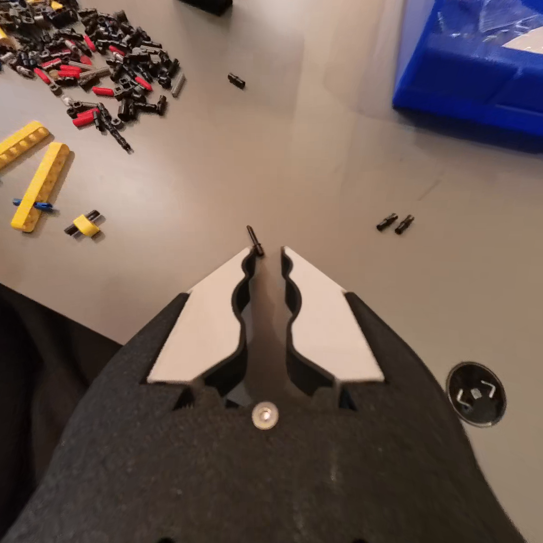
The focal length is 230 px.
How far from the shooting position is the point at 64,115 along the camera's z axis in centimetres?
18.2

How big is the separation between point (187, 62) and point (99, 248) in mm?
181

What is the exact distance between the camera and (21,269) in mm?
148

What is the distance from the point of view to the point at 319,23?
0.719 feet

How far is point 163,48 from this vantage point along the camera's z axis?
0.673 ft

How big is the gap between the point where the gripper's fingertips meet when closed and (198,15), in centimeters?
24.9

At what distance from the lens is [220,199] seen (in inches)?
6.55

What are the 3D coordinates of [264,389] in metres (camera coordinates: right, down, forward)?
(-0.004, 0.069, 0.133)

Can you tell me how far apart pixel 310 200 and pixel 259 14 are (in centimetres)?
20.7

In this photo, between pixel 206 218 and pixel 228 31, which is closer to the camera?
pixel 206 218

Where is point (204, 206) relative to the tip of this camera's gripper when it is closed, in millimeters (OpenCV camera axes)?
(-48, -32, 12)

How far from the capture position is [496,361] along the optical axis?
140mm

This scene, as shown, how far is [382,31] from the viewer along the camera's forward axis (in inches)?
8.60

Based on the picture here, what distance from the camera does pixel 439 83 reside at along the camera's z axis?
0.15 meters

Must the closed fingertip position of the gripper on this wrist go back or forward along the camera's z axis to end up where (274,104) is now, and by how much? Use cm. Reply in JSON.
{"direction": "forward", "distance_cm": 3.9}

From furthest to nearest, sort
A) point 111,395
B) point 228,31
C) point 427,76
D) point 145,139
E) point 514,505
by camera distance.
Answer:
point 228,31, point 145,139, point 427,76, point 514,505, point 111,395

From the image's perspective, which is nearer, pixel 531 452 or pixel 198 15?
pixel 531 452

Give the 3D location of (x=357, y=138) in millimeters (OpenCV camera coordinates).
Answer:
(70, -107, 184)

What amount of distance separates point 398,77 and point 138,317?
26.8cm

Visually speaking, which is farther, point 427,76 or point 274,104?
point 274,104

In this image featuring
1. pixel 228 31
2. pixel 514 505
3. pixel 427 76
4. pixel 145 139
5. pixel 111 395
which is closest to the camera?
pixel 111 395

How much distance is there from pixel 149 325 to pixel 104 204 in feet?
0.43

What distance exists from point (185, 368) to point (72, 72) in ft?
0.88

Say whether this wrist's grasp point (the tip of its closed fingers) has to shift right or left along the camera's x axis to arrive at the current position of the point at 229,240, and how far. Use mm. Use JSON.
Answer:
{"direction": "left", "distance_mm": 29}

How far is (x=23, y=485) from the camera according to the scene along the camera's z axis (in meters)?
0.17

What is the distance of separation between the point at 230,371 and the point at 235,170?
0.15 metres

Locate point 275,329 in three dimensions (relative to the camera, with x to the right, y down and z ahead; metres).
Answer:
(0.002, 0.037, 0.142)
